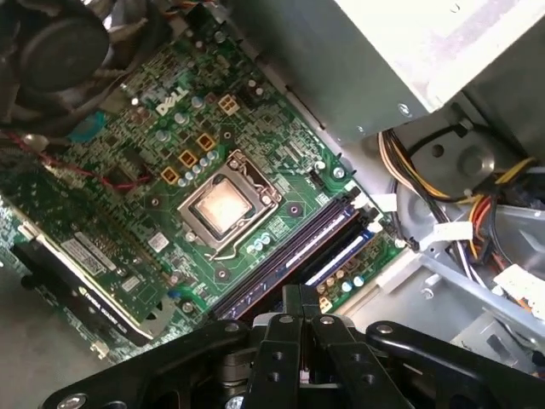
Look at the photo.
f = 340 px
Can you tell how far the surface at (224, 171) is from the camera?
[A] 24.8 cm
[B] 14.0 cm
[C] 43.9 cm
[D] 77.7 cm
A
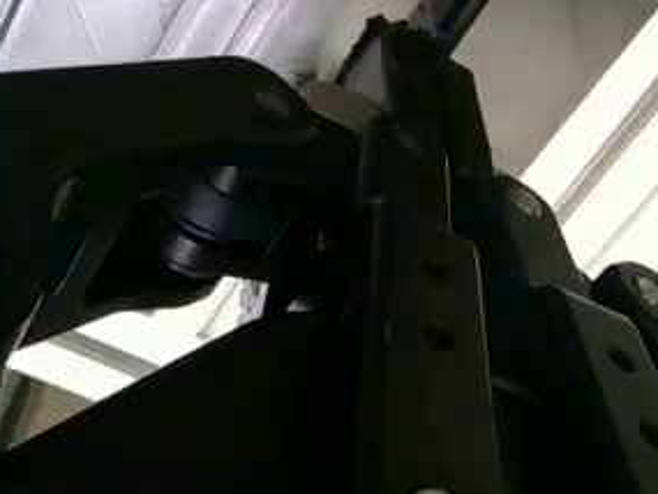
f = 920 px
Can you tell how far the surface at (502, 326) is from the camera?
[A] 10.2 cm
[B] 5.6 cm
A
